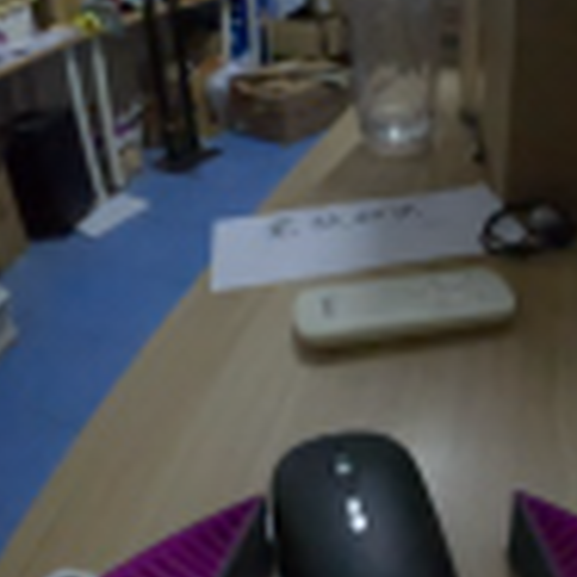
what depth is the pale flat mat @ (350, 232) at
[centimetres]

around 37.6cm

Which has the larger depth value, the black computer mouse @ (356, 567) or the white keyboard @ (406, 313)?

the white keyboard

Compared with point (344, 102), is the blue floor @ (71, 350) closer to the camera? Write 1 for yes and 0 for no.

1

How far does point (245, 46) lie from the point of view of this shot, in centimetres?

around 303.6cm

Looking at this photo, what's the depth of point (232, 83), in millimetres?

around 2718mm

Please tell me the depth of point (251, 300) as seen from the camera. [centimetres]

around 32.4cm

